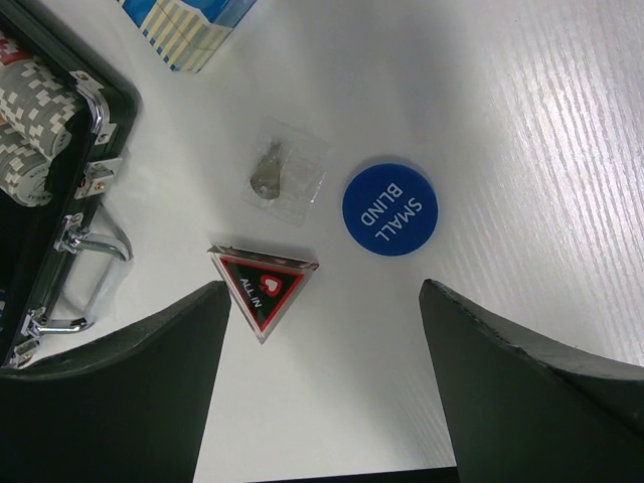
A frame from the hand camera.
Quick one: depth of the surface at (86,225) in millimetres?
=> 262mm
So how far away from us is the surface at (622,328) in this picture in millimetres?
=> 188mm
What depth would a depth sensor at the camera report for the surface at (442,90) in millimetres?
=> 175mm
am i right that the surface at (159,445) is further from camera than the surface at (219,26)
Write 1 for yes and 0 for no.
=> 0
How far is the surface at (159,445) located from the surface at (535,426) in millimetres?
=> 79mm
